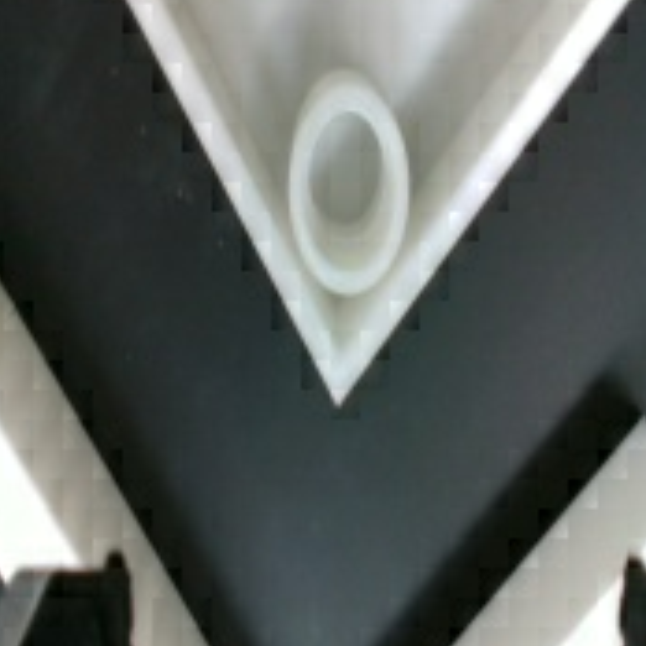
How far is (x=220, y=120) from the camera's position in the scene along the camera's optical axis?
150mm

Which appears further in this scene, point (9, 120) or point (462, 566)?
point (462, 566)

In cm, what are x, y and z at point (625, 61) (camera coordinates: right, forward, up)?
(9.3, 17.8, 4.5)

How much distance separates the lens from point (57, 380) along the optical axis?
193 millimetres

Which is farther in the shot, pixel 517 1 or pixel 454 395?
pixel 454 395

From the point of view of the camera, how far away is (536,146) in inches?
7.17

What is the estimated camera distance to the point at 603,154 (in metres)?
0.183

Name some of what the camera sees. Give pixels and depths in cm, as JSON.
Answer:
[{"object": "panel", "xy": [473, 16], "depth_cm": 17.2}]

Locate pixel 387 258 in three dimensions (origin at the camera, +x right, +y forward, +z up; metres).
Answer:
(0.017, 0.152, 0.010)

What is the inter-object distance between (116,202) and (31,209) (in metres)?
0.026

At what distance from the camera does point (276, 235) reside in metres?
0.152

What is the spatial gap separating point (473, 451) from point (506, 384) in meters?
0.017

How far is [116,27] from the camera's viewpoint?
0.174 m

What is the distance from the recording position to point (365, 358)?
0.515 feet

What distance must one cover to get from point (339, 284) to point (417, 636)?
9.7 cm

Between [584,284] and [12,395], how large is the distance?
0.582 feet

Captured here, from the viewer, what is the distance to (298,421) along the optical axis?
0.650 feet

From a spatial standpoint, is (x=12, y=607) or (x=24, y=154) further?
(x=24, y=154)
